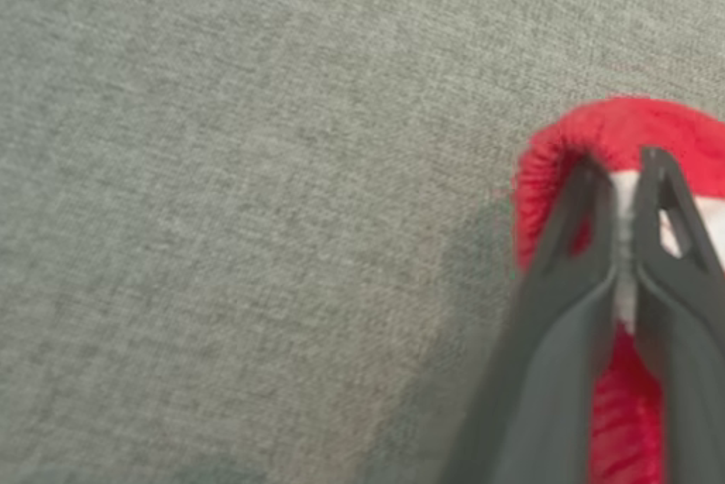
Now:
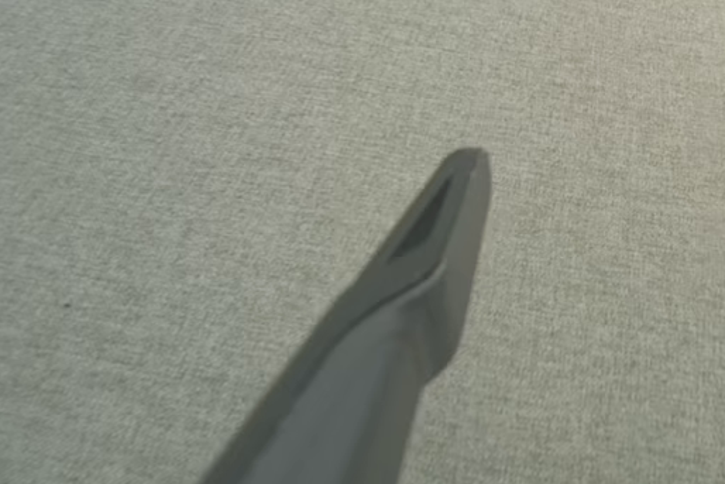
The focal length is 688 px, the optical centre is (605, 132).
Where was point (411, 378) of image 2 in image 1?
on the gripper
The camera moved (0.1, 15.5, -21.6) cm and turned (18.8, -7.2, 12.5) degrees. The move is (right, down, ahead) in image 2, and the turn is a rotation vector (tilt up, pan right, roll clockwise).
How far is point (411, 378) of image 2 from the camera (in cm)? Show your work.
Match in image 1: it moves with the camera, so can't triangulate
Depth: about 7.8 cm
